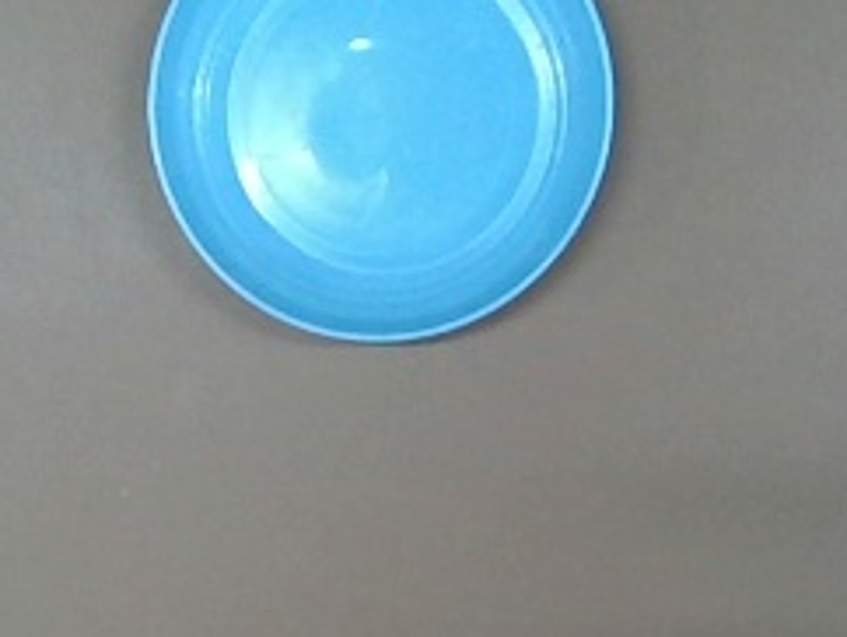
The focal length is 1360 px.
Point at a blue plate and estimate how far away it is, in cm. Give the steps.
Pixel: (386, 103)
Endpoints: (145, 105), (614, 105)
Apparent size = 614 - 145 = 469 px
True size: about 20.1 cm
Depth = focal length * true size / apparent size = 1360 * 20.1 / 469 = 58.3 cm
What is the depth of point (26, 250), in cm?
62.0
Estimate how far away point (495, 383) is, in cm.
61.9
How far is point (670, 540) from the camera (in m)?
0.627
